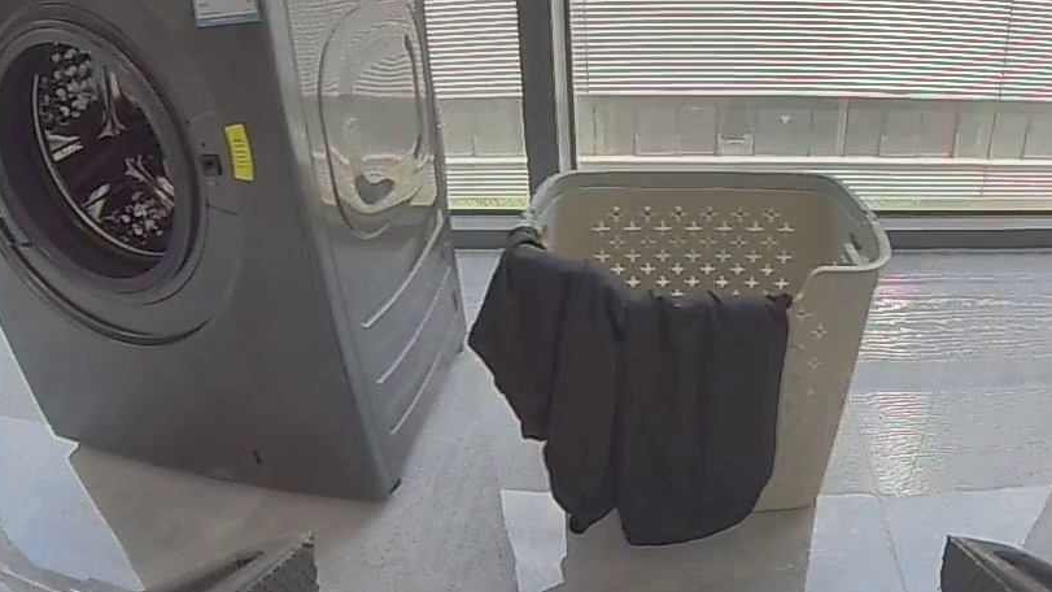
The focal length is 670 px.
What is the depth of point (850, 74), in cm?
132.1
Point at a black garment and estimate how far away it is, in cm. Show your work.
Location: (649, 396)
Edge pixels: (487, 364), (774, 438)
Size in the image = sqrt((774 - 487)^2 + (438 - 364)^2) = 296 px
Actual size: about 29.7 cm
Distance = focal length * actual size / size in the image = 670 * 29.7 / 296 = 67.2 cm
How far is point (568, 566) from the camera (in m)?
0.705
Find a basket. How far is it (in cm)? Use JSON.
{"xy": [666, 230], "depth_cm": 86.9}
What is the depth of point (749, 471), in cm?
65.9
